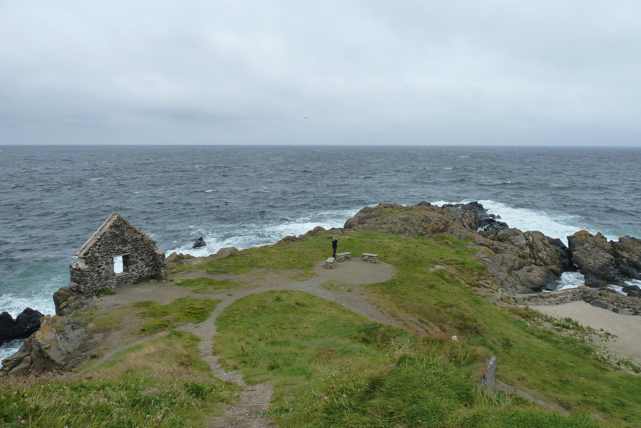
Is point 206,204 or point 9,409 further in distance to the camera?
point 206,204

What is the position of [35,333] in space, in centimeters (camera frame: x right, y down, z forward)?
(-1324, 554, 1620)

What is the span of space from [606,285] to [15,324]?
51476 millimetres

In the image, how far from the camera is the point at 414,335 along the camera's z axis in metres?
16.2

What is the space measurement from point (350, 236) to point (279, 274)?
37.9 feet

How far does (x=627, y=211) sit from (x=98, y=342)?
83227 mm

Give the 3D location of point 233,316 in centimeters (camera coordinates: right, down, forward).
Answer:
(-501, 590, 2009)

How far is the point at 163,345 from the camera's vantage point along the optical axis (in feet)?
50.7

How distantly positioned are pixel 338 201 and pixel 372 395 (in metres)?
64.5

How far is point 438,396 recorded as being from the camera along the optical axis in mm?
8594

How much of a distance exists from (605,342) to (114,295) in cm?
3049

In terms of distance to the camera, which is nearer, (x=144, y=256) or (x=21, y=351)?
(x=21, y=351)

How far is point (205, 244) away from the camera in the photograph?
1775 inches

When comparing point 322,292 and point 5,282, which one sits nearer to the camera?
point 322,292

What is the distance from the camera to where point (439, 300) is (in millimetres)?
22859

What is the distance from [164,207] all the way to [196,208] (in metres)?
7.15

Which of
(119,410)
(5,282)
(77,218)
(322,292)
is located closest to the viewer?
(119,410)

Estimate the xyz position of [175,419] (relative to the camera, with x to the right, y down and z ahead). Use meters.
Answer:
(-3.58, 5.05, 8.60)

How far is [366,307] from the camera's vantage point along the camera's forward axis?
21.6m

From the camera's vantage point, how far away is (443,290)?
24781 mm

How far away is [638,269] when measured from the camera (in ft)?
123

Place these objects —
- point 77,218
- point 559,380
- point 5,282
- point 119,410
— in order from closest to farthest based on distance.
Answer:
point 119,410, point 559,380, point 5,282, point 77,218

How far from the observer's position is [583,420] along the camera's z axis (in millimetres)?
8102
